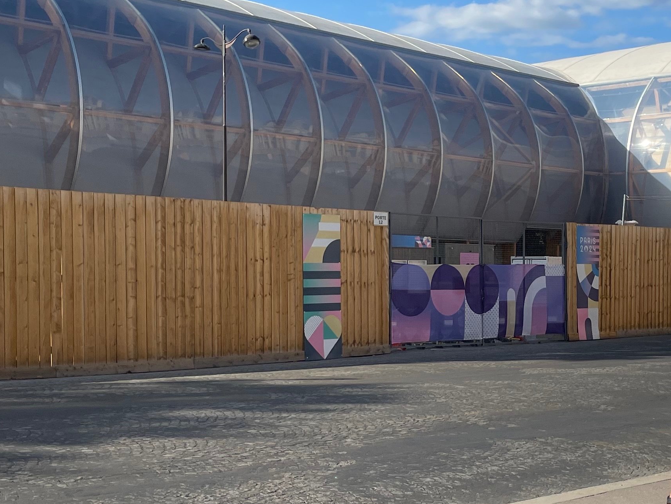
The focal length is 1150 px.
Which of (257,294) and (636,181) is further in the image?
(636,181)

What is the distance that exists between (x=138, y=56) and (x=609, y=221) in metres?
22.8

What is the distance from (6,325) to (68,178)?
1333 cm

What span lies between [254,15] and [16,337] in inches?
884

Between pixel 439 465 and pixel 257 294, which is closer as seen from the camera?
pixel 439 465

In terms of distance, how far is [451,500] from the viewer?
828 centimetres

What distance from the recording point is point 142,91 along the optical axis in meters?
32.6

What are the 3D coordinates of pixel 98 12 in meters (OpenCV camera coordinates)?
(-6.47, -6.61, 33.42)

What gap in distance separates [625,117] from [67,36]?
24723 millimetres

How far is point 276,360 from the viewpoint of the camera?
21.3m

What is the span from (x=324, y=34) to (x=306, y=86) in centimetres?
369

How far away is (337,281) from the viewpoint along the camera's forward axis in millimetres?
22319

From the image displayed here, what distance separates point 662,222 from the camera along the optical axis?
45.8 meters

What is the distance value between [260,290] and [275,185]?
45.0 ft

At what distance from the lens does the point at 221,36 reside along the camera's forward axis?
3430cm

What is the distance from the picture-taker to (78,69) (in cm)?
3153

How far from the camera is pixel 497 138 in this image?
136ft

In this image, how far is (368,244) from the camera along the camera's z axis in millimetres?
22839

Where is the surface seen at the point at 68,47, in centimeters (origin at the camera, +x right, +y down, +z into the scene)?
(-691, -534, 3178)

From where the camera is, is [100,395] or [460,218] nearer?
[100,395]

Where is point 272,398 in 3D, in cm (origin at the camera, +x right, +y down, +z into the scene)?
(-78, 188, 1489)

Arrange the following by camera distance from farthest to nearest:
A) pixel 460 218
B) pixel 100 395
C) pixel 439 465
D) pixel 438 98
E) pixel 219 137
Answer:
pixel 438 98
pixel 219 137
pixel 460 218
pixel 100 395
pixel 439 465

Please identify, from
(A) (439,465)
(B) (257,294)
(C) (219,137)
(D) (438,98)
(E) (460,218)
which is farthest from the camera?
(D) (438,98)
